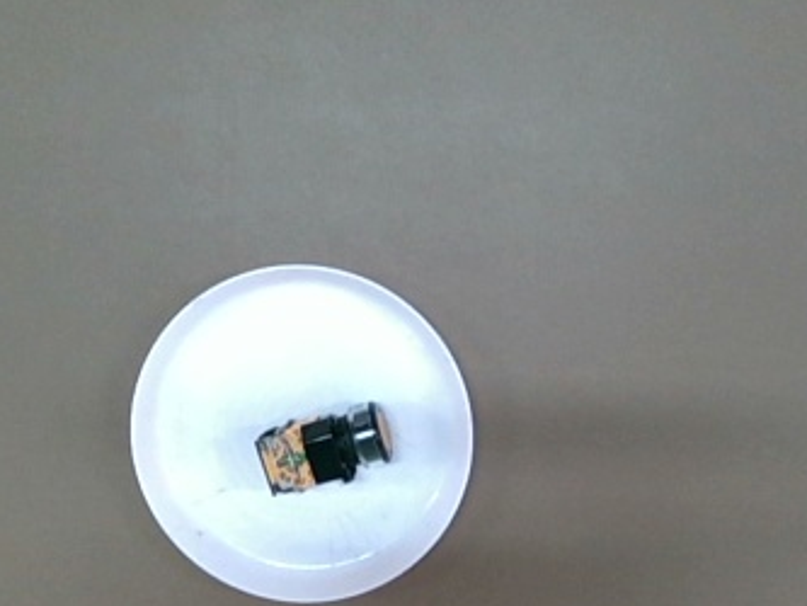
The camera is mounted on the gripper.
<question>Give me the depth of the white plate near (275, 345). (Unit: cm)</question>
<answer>51.0</answer>
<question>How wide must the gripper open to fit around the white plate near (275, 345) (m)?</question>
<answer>0.185</answer>
